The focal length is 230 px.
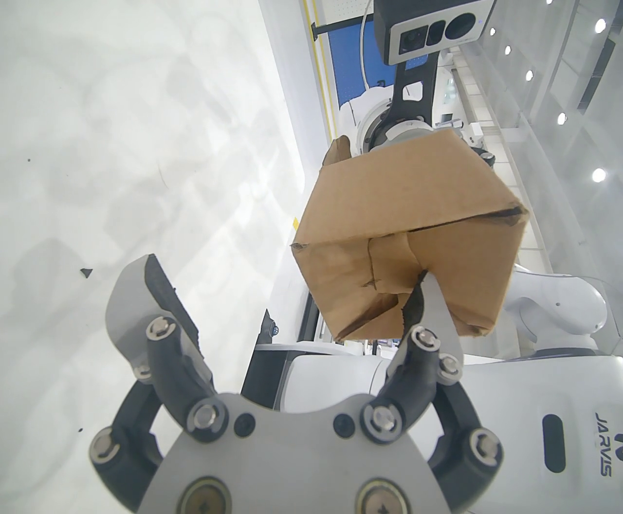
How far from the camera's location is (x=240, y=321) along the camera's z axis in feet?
1.209

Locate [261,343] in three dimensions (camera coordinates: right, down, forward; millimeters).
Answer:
(-143, 326, 918)

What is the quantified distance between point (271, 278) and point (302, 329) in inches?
82.66

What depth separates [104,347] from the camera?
0.579 ft

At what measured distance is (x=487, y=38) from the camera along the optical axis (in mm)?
4873

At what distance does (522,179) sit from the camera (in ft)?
14.763

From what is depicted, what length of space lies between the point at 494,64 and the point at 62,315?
8.065 m

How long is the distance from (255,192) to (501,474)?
540mm

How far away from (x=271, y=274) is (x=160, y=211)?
0.269 meters

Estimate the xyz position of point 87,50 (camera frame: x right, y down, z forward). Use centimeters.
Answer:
(-15.0, -15.0, 14.5)

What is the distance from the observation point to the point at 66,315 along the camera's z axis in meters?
0.151

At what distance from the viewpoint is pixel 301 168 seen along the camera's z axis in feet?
1.882

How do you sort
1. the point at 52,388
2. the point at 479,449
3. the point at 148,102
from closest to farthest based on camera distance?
the point at 479,449
the point at 52,388
the point at 148,102

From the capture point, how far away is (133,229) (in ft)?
0.640

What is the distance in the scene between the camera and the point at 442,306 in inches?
3.77

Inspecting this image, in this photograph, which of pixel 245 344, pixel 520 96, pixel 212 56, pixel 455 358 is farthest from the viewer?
pixel 520 96

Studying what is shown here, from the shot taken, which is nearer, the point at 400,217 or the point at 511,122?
the point at 400,217

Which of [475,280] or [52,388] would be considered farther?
[52,388]

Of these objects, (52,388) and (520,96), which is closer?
(52,388)

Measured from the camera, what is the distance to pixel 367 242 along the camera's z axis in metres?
0.094

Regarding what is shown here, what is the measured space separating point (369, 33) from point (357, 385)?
2999mm

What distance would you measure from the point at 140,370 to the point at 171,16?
12.15 inches

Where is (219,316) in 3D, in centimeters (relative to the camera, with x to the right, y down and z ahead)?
(-10.6, 7.5, 31.5)
